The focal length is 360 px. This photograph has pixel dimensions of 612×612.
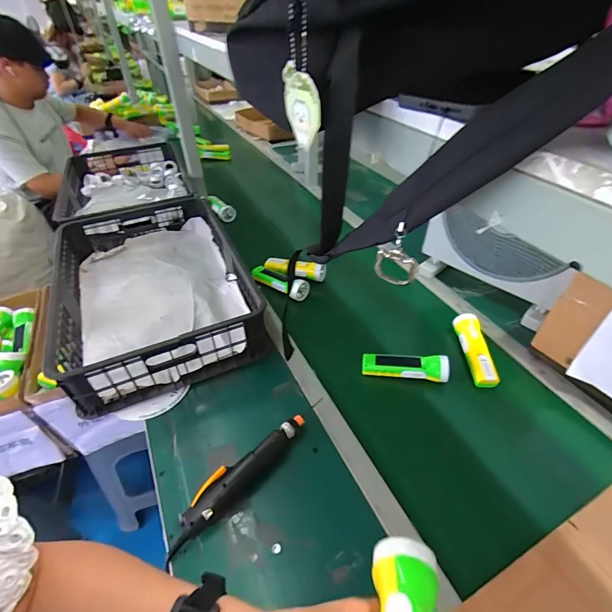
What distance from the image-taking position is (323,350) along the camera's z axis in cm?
109.7

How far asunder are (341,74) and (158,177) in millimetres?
1257

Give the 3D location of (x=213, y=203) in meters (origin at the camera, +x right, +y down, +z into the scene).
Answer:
(-0.319, -0.353, 1.254)

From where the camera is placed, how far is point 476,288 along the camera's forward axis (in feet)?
3.136

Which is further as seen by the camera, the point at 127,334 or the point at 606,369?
the point at 127,334

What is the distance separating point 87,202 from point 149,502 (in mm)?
1069

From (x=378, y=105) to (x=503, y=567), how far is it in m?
0.613

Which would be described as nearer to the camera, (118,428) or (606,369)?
(606,369)

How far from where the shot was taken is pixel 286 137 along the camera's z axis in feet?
5.673

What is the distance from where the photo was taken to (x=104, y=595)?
0.926ft

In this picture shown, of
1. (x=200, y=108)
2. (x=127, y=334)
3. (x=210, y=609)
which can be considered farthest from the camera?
(x=200, y=108)

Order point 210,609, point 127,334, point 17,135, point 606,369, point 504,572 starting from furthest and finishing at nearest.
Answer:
point 17,135 → point 127,334 → point 606,369 → point 504,572 → point 210,609

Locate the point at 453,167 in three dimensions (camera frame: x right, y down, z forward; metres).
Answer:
(0.106, -0.099, 0.260)

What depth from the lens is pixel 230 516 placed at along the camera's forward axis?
1.873ft

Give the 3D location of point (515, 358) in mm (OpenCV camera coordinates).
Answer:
(458, 115, 792)

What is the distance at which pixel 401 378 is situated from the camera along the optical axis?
752 mm

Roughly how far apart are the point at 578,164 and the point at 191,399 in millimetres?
706

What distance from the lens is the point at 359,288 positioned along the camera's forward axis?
3.326 feet

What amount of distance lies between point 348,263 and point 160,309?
498 millimetres

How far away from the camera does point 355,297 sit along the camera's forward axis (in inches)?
40.50

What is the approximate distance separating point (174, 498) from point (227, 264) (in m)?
0.606

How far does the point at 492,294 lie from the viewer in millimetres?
935

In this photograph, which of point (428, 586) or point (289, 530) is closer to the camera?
point (428, 586)
